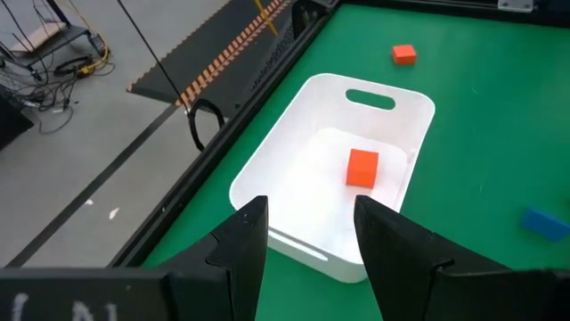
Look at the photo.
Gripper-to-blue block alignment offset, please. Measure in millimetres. 223 mm to the right / 87 mm down
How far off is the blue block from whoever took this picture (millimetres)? 265 mm
